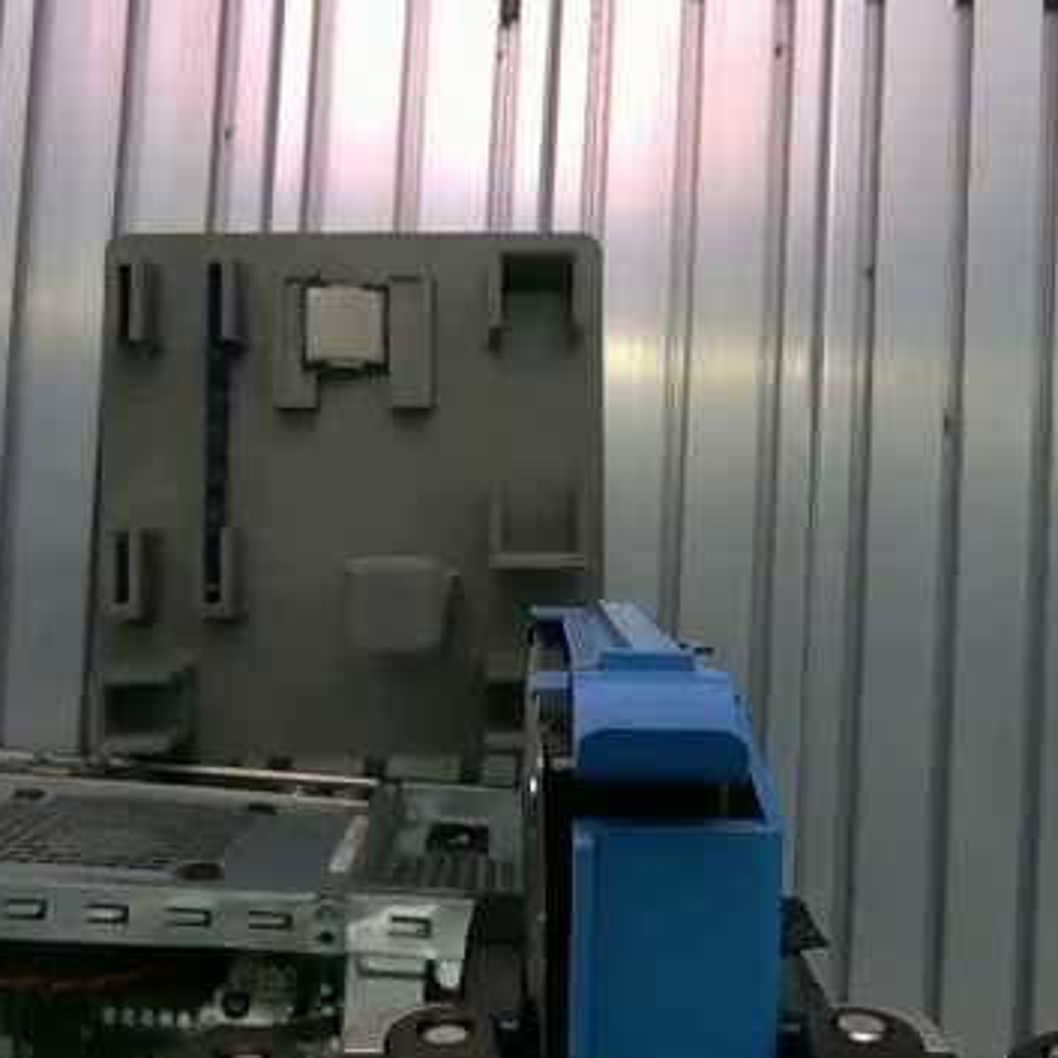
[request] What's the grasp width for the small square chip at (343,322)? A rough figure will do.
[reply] I'd say 3 cm.
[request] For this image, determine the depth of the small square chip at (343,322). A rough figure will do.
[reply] Looks like 49 cm.
